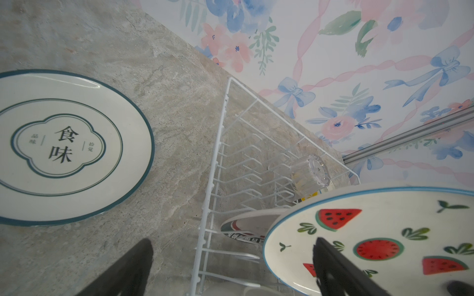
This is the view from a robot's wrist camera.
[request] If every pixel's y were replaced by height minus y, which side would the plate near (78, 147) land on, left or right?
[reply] left
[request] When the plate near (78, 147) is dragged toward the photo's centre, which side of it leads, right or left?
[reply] right
